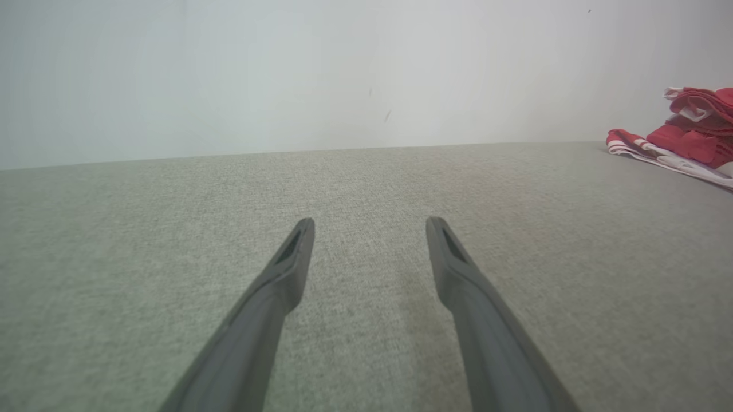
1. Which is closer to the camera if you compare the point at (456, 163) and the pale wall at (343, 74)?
point at (456, 163)
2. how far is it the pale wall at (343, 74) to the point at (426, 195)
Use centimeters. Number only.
30.5
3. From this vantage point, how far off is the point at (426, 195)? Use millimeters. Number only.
203
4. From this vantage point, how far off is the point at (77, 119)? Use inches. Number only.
13.3
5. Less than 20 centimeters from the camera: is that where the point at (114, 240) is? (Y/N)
Y
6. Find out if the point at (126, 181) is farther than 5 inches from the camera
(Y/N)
Y
